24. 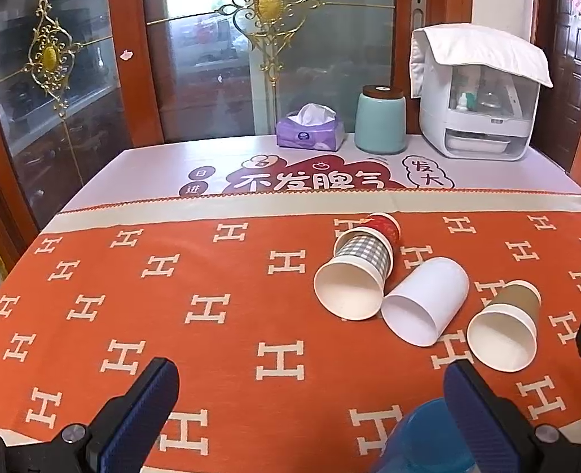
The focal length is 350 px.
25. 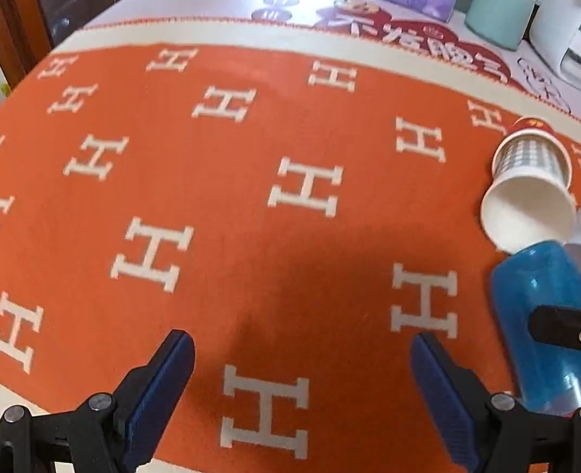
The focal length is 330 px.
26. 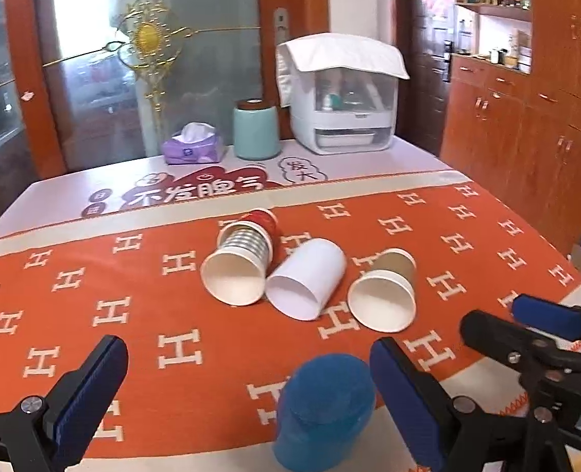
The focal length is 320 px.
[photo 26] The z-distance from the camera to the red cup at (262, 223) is 39.9 centimetres.
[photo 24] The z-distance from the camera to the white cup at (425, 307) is 29.2 centimetres.
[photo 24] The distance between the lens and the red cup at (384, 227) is 39.0 centimetres.
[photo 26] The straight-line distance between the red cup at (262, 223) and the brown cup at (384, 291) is 17.3 centimetres.
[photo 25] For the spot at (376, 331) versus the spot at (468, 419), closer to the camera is the spot at (468, 419).
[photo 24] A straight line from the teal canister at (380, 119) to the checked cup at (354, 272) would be 44.2 centimetres long.
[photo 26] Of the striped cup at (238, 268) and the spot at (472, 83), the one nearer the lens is the striped cup at (238, 268).
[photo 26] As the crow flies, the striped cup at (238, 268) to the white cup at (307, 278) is 7.9 centimetres.
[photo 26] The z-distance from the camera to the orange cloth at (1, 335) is 27.0 centimetres.
